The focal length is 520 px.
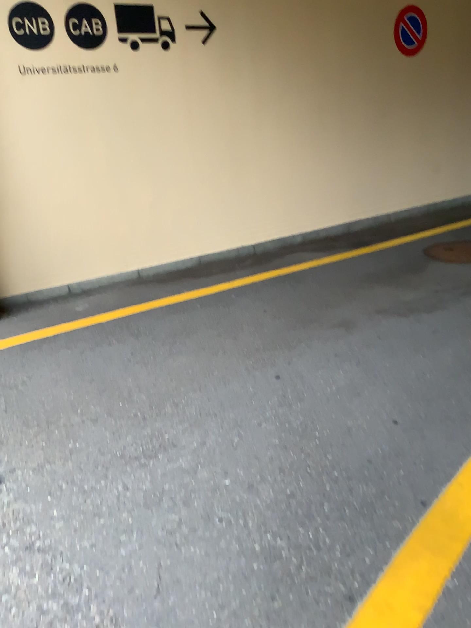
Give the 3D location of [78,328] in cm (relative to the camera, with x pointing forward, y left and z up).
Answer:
(369, 111, -15)

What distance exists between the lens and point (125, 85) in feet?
14.1

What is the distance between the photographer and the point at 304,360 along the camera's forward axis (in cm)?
294

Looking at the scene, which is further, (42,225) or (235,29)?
(235,29)

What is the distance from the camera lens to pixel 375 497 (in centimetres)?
185

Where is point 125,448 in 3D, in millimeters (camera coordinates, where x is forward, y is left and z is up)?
(2258, 475, -617)

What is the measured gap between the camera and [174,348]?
10.7 ft

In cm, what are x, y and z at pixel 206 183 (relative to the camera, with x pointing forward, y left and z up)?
(491, 27, 116)

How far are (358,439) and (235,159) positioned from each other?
3460mm

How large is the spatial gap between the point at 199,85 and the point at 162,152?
0.68m

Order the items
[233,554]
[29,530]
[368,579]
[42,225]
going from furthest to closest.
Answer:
[42,225]
[29,530]
[233,554]
[368,579]

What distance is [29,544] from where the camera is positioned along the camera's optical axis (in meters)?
1.79

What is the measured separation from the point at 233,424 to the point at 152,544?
74 cm

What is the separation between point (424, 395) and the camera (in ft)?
8.14

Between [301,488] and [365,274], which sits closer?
[301,488]

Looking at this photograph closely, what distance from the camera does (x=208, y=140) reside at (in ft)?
15.8

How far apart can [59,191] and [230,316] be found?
182 centimetres

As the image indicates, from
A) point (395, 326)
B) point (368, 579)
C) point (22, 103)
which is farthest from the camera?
point (22, 103)

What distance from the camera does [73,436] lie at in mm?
2383

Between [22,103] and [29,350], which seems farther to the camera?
[22,103]

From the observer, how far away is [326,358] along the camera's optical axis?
295 centimetres

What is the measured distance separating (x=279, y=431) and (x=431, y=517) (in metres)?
0.74

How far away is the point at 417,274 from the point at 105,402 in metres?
2.85
